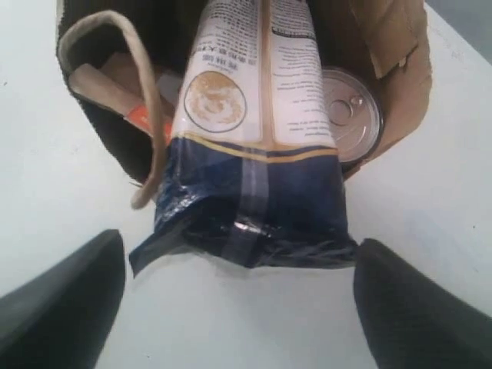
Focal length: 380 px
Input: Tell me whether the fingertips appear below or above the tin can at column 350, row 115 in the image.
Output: Below.
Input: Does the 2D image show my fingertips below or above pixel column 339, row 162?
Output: Below.
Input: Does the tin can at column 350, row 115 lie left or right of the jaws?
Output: right
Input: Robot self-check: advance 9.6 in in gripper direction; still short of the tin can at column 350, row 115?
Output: No.
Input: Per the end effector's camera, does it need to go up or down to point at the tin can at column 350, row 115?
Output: up
